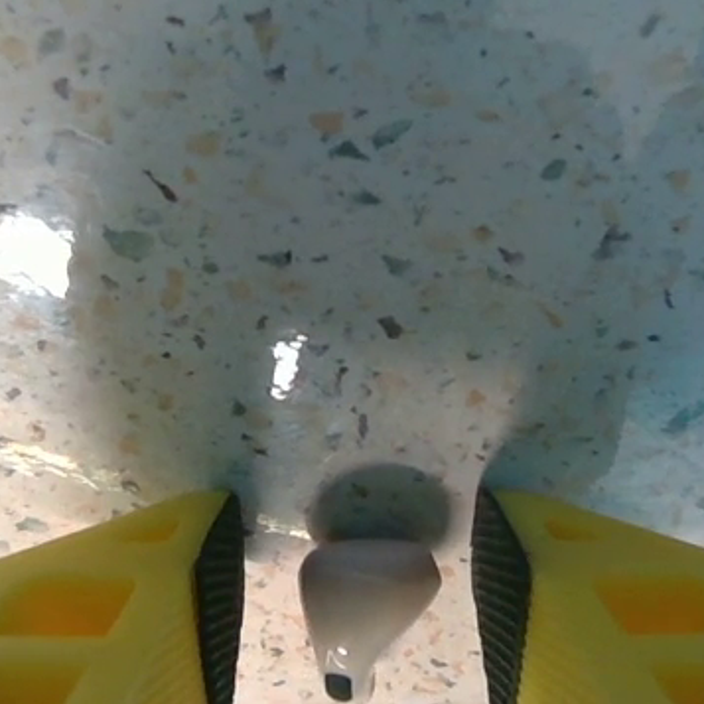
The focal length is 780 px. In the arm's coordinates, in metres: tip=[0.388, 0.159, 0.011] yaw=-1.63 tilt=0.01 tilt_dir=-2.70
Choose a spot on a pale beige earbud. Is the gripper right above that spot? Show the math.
Pale beige earbud: at (367, 588)
Where the gripper would land: (357, 527)
Gap right in the image ≈ 0.001 m
Gap up in the image ≈ -0.001 m
Image right, in the arm's axes = (cos(yaw), sin(yaw)) = (cos(-1.63), sin(-1.63)) = (-0.059, -0.998)
Image up, in the arm's axes = (-sin(yaw), cos(yaw)) = (0.998, -0.059)
Move = gap right * image right + gap up * image up = 0.001 * (-0.059, -0.998) + (-0.001) * (0.998, -0.059) = (-0.001, -0.001) m
Target = tip + move = (0.388, 0.159) + (-0.001, -0.001) = (0.387, 0.158) m
Distance to move = sqrt((-0.001)^2 + (-0.001)^2) = 0.001 m
Lined up (within 0.02 m)? 0.001 < 0.02, so yes
